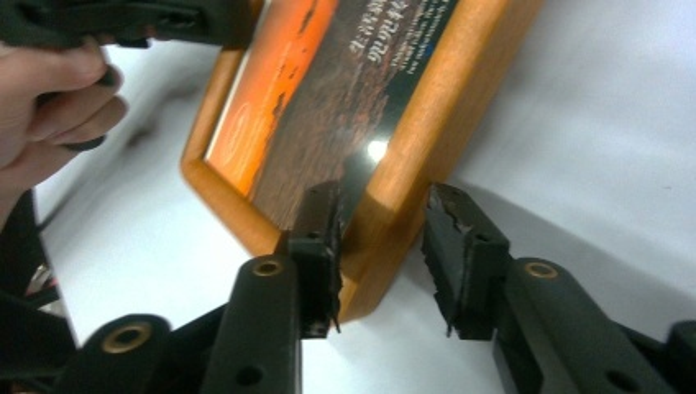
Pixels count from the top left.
depth from camera for the spot at pixel column 233, row 176
[cm] Just the number. 15.4
the depth at the spot at pixel column 514, row 350 (cm)? Just the number. 6.6
Could you estimate how far the spot at pixel column 514, row 337 is from the camera (cm)? Just the number. 6.6
is the spot at pixel column 30, row 89 further away than 10 cm from cam yes
I'm trying to figure out if the spot at pixel column 206, row 38 or the spot at pixel column 563, row 153 is closer to the camera. Which? spot at pixel column 563, row 153
